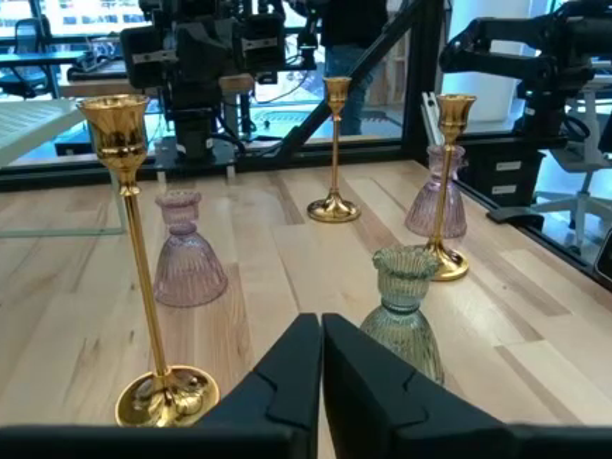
> If I pad the canvas so the gold stem at (128, 187) ends up centred, which side needs no padding, left or right?
Right.
> Suppose two grippers wait at opposite side edges of the image. Which one, right or left, has the shorter reach to the gold stem at (128, 187)?
Left.
